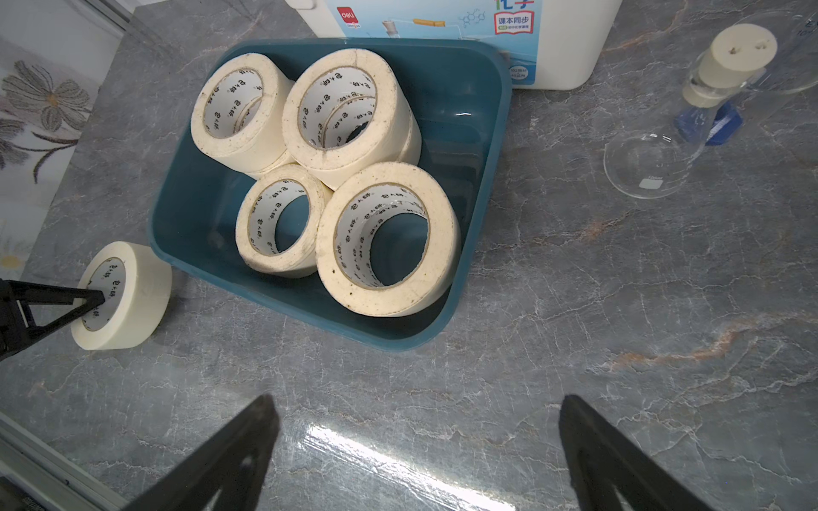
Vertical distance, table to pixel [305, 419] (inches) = 0.0
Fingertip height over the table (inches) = 6.8
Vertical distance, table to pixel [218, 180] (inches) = 1.0
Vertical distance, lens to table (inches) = 10.7
